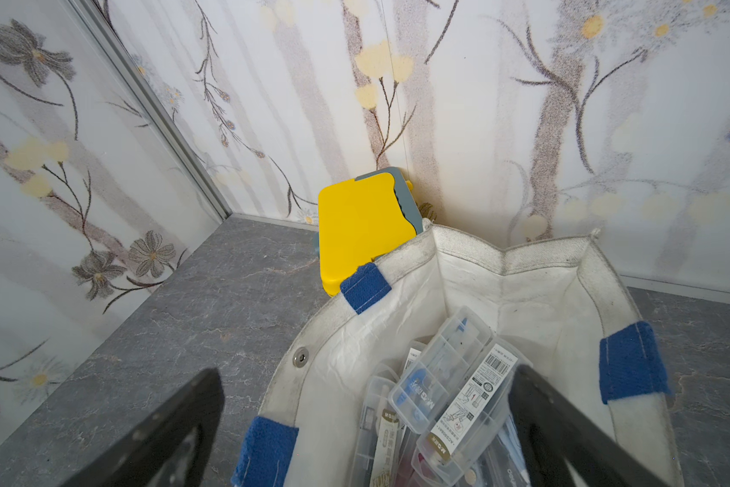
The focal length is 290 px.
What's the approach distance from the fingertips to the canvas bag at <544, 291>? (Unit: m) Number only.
0.140
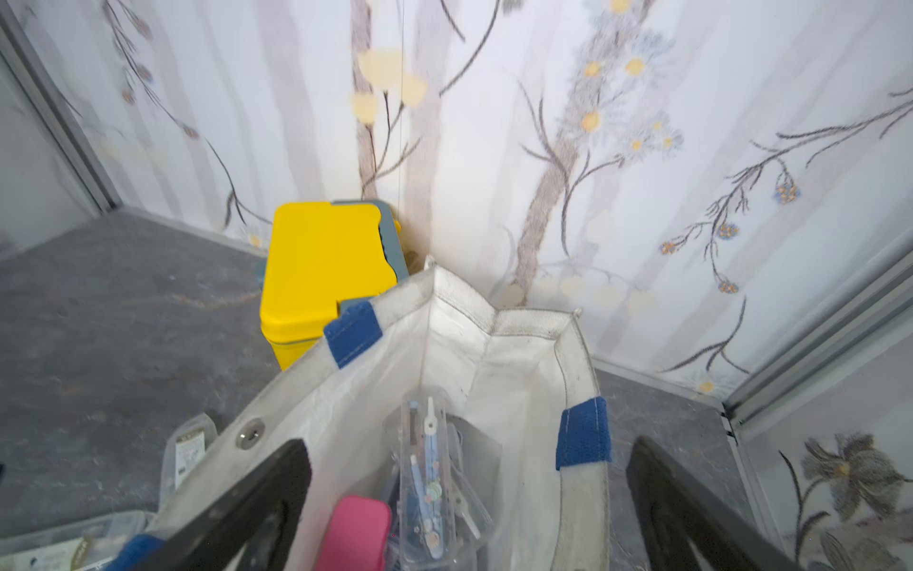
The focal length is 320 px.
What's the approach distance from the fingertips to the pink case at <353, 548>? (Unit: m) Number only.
0.073
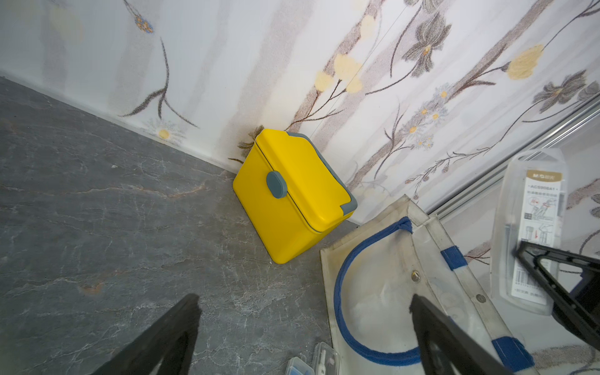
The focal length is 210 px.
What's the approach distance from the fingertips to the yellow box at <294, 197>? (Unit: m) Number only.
0.242
